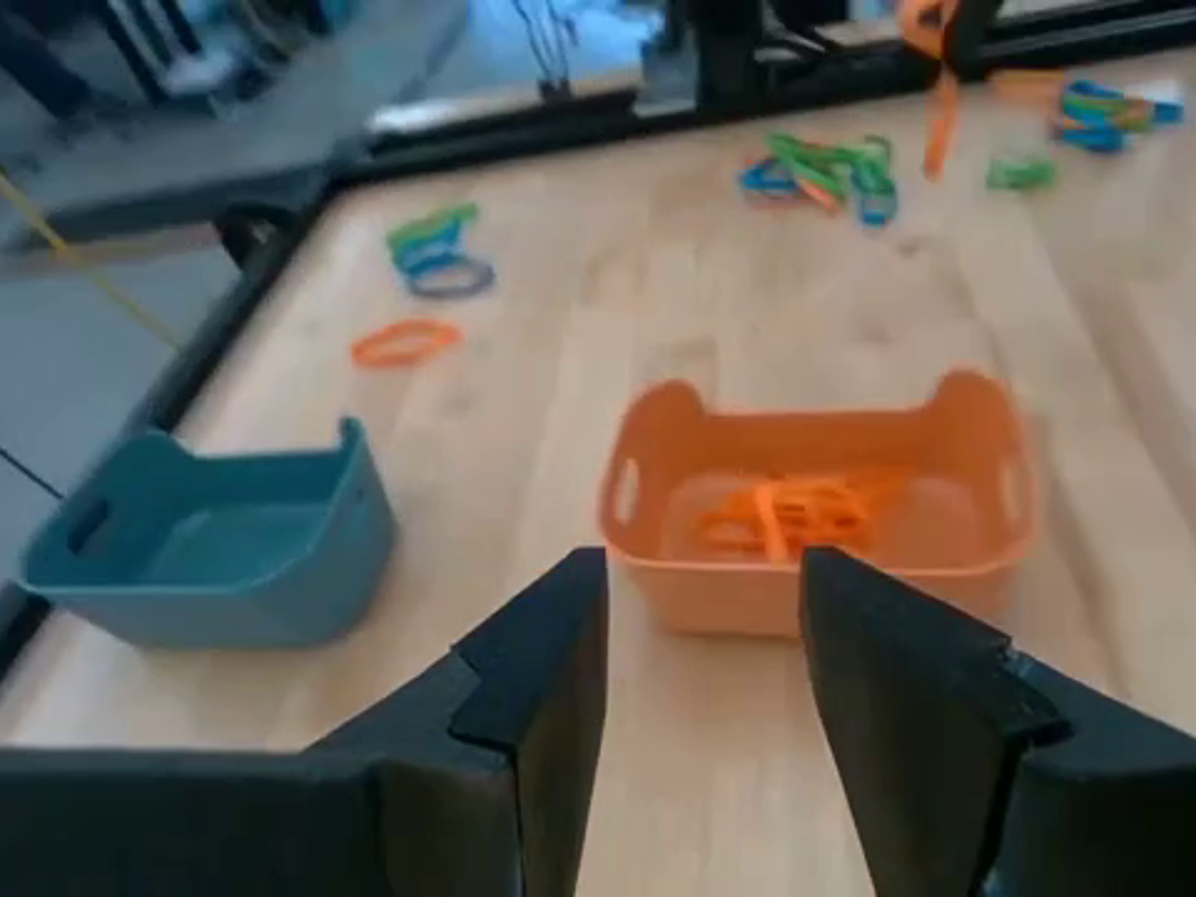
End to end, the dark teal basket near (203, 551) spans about 16 centimetres.
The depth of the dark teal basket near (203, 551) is 42 centimetres.
